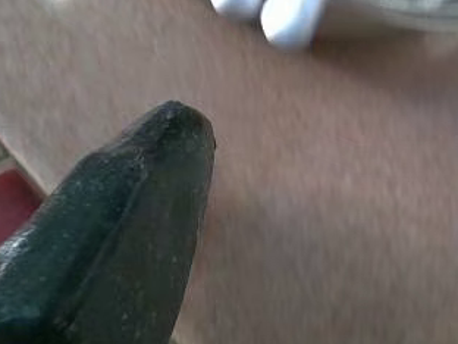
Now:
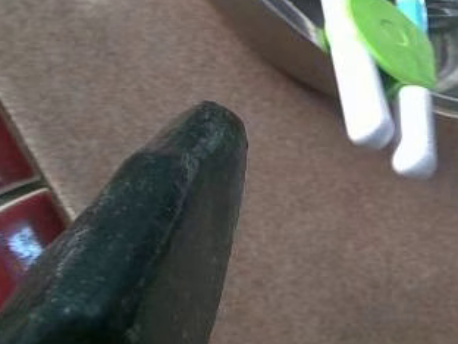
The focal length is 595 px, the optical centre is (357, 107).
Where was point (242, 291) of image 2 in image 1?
[236, 235]
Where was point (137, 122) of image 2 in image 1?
[100, 89]
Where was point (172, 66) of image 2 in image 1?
[131, 32]
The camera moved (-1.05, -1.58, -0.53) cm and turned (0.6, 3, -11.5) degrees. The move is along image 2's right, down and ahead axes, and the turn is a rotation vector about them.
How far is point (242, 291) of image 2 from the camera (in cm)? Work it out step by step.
In image 1: (236, 235)
Lens distortion: small
Corrected for the turn = (236, 235) rotated by (-0.6, -3, 11.5) degrees = (179, 213)
Shift in y = 213 - 291 = -78 px
Pixels from centre = 213 - 107 = 106 px
Depth = (focal length * move down - pixels from centre * move ahead) / shift = (595 * (-1.58) - 106 * (-0.53)) / (-78) = (-940.1 - (-56.18)) / (-78) = -883.92 / (-78) = 11.3 cm
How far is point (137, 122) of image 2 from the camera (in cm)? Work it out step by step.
In image 1: (100, 89)
Lens distortion: small
Corrected for the turn = (100, 89) rotated by (-0.6, -3, 11.5) degrees = (71, 40)
Shift in y = 40 - 122 = -82 px
Pixels from centre = 40 - 107 = -67 px
Depth = (focal length * move down - pixels from centre * move ahead) / shift = (595 * (-1.58) - (-67) * (-0.53)) / (-82) = (-940.1 - 35.51) / (-82) = -975.61 / (-82) = 11.9 cm
